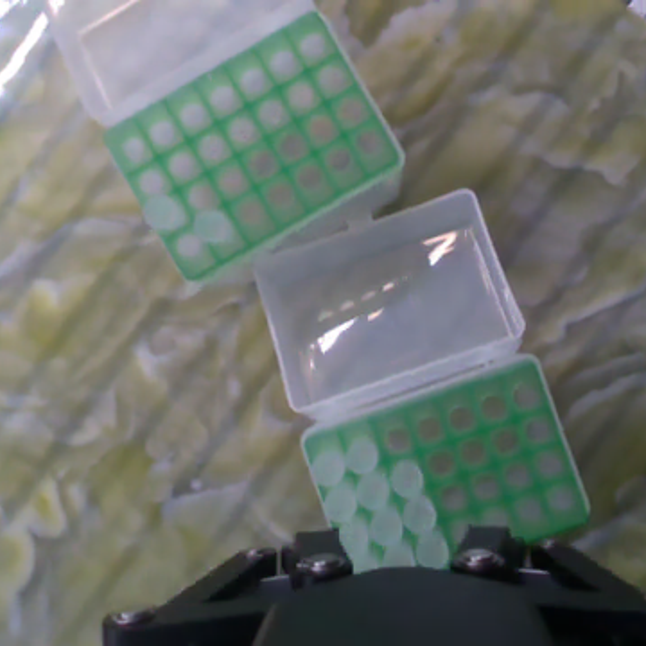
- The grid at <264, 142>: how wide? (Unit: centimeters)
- roughly 8.5 cm
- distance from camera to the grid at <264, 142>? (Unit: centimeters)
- roughly 39.2 cm
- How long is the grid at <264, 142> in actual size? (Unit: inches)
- roughly 4.7 in
